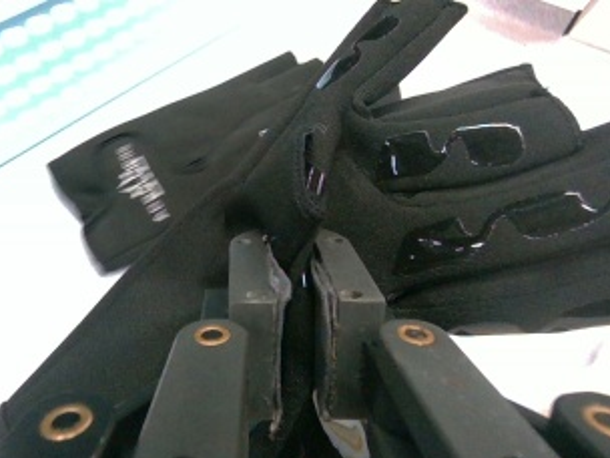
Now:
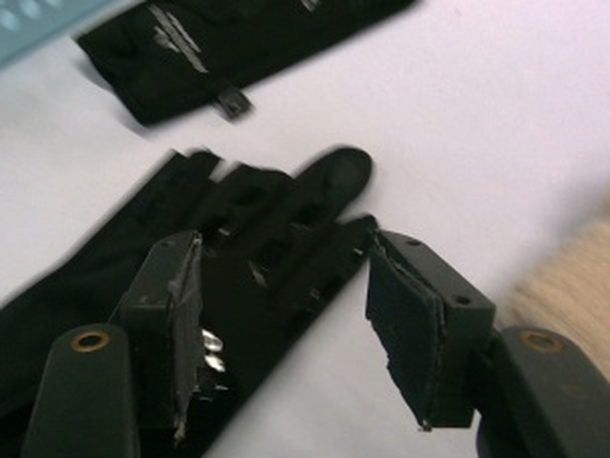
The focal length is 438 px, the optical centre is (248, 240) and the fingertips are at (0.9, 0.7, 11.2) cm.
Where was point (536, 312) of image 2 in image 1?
out of view
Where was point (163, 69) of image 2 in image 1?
[124, 216]
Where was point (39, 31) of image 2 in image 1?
[14, 148]
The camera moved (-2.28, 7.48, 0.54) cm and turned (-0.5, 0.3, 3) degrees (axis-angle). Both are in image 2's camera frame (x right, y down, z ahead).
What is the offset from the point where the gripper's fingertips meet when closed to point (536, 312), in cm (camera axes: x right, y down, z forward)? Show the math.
In image 1: out of view, so can't triangulate
Estimated depth ≈ 13.8 cm
Right of the camera = (x - centre x) · depth / focal length = (536 - 248) · 13.8 / 438 = 9.1 cm
Down from the camera = (y - centre y) · depth / focal length = (312 - 240) · 13.8 / 438 = 2.3 cm
Offset = (right, down, depth) - fingertips = (9.1, 2.3, 13.8) - (0.9, 0.7, 11.2) = (8.2, 1.6, 2.6) cm
Between the fingers? no
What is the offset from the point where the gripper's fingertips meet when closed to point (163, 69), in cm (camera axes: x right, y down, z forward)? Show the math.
In image 1: (124, 216)
Lens distortion: small
Corrected for the turn = (124, 216) rotated by (0.5, -0.3, -3) degrees = (120, 219)
Parallax in y = 219 - 69 = 150 px
Pixels from centre = 219 - 240 = -21 px
Depth = (focal length · move down - pixels from centre · move ahead) / parallax = (438 · 7.48 - (-21) · 0.54) / 150 = (3276.24 - (-11.34)) / 150 = 3287.58 / 150 = 21.9 cm
Right of the camera = (x - centre x) · depth / focal length = (163 - 248) · 21.9 / 438 = -4.2 cm
Down from the camera = (y - centre y) · depth / focal length = (69 - 240) · 21.9 / 438 = -8.5 cm
Offset = (right, down, depth) - fingertips = (-4.2, -8.5, 21.9) - (0.9, 0.7, 11.2) = (-5.1, -9.2, 10.7) cm
Between the fingers? no
